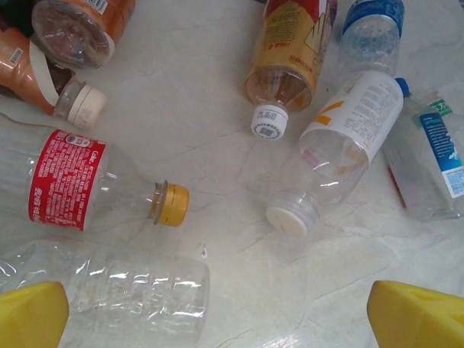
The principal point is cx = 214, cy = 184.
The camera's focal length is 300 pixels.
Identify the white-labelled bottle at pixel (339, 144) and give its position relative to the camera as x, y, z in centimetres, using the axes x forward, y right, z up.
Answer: 25.2, 10.5, 3.3
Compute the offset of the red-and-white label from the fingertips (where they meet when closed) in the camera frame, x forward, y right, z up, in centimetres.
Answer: 7.9, -8.4, 5.1
